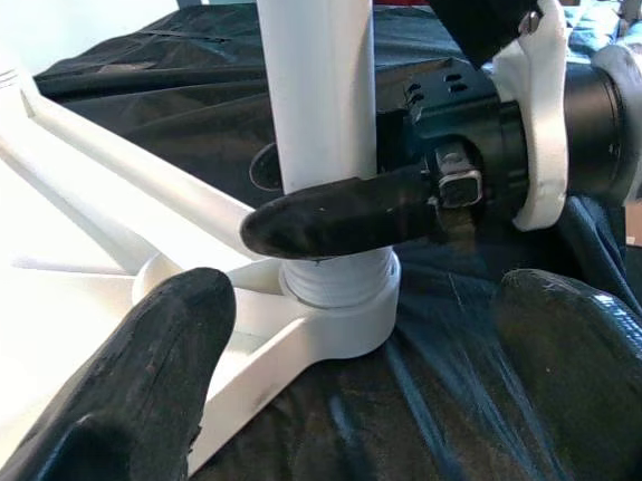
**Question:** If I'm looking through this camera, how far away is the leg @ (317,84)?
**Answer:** roughly 14.4 cm

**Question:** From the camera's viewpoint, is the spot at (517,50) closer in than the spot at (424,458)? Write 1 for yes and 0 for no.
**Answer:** 1

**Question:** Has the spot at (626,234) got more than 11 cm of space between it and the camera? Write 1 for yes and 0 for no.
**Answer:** 1

